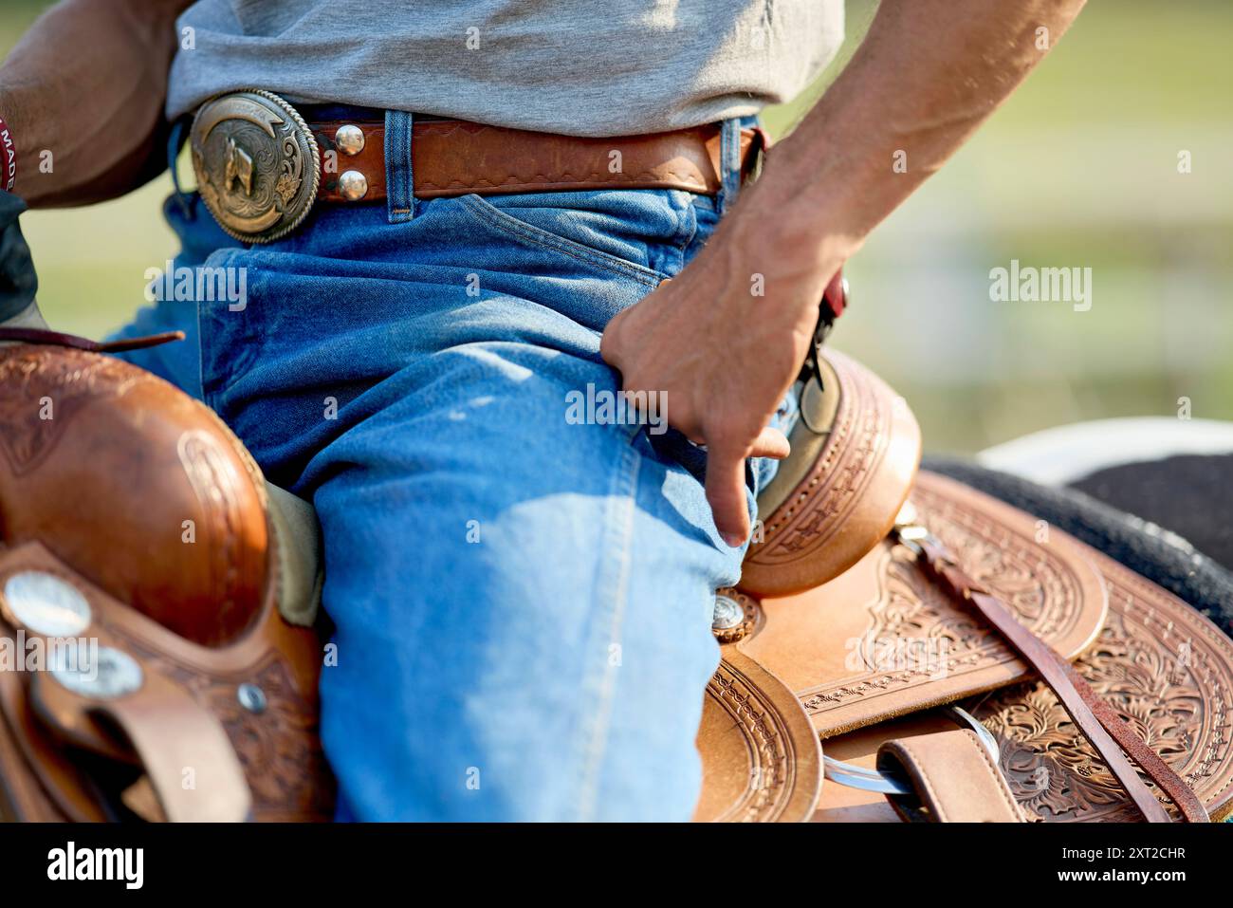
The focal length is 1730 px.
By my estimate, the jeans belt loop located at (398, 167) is 97 cm from the camera.
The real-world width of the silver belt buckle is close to 9 cm.
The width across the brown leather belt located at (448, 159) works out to 4 cm.
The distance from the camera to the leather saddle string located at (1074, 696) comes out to 104 cm.
